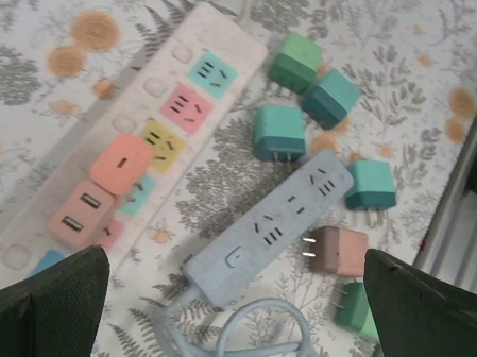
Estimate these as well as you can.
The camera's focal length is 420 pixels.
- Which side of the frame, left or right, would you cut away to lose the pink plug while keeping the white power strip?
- left
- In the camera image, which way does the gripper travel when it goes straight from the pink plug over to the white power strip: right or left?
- right
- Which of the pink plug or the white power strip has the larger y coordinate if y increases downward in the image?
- the pink plug
